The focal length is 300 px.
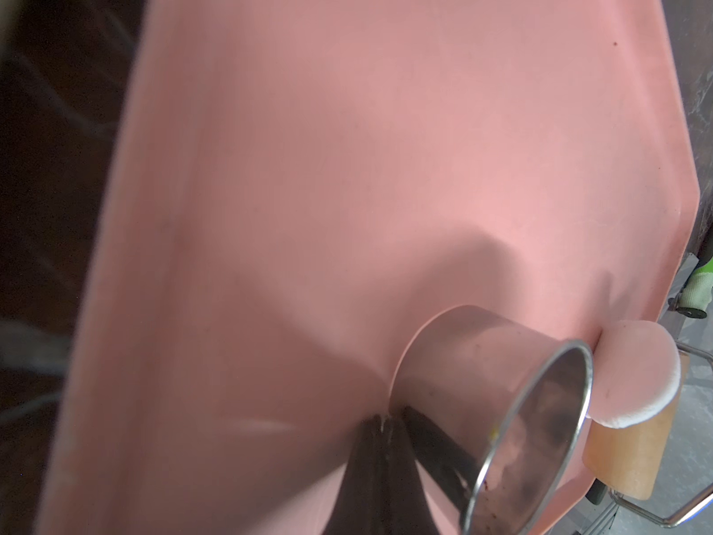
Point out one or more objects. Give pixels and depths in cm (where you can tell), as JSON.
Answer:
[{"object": "rolling pin", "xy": [630, 453], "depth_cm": 20.8}, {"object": "clear ring cutter", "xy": [488, 393]}]

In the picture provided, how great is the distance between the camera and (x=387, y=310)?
0.286ft

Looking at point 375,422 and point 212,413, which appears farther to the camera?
point 375,422

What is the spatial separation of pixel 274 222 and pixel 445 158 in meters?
0.05

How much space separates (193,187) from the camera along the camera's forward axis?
0.06 meters

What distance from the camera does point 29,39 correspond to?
42 mm

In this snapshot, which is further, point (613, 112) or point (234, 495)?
point (613, 112)

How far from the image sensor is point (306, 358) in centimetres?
7.7

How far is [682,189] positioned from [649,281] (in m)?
0.07

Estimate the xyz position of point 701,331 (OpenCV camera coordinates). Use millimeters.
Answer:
(628, 109, 494)

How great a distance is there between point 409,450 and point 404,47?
0.09 meters

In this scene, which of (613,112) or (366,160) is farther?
(613,112)

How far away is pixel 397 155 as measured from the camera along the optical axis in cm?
7.4

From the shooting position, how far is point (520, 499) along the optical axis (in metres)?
0.10

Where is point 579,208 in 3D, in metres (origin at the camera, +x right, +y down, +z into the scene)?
(0.106, -0.026, 0.134)

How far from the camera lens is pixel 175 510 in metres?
0.07

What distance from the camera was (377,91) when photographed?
0.07m

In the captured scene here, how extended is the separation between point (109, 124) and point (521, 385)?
0.308 ft
